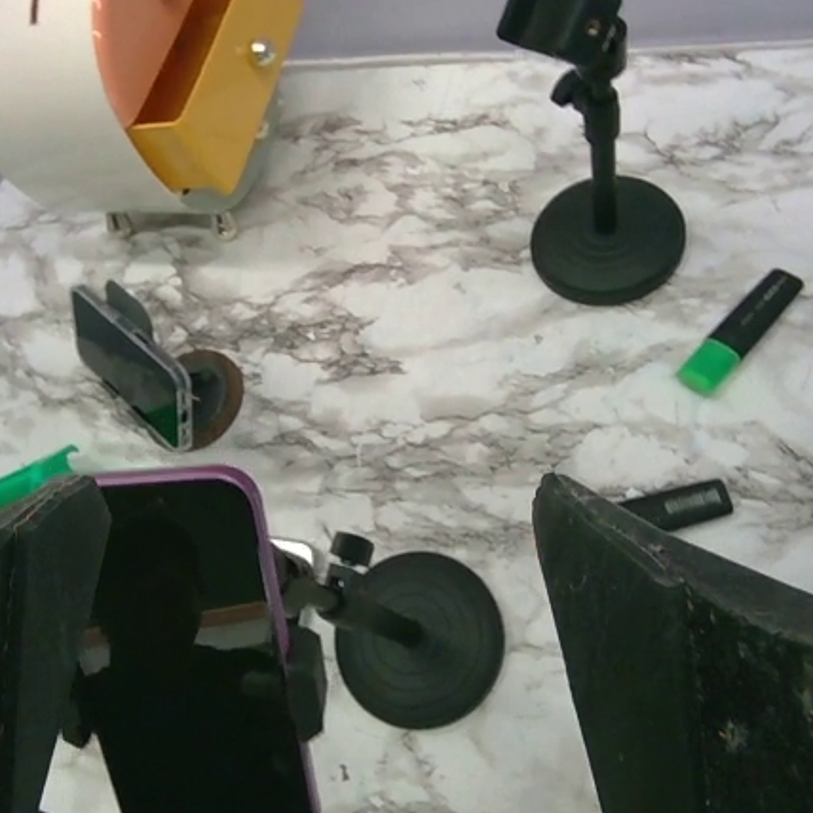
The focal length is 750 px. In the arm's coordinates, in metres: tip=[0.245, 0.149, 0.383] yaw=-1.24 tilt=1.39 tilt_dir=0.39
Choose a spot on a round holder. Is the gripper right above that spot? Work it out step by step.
Round holder: pixel (424, 686)
Going straight down, the gripper lands at: (529, 704)
Offset right in the picture ≈ -0.062 m
Offset up in the picture ≈ 0.012 m
Picture right, in the arm's axes = (cos(yaw), sin(yaw)) = (cos(-1.24), sin(-1.24)) = (0.325, -0.946)
Picture up, in the arm's axes = (-sin(yaw), cos(yaw)) = (0.946, 0.325)
Move = offset right × picture right + offset up × picture up = -0.062 × (0.325, -0.946) + 0.012 × (0.946, 0.325) = (-0.009, 0.063) m
New position = tip + move = (0.245, 0.149) + (-0.009, 0.063) = (0.236, 0.212) m
Length of the move = √((-0.009)² + 0.063²) = 0.064 m
Lined up (within 0.02 m)? 0.064 ≥ 0.02, so no
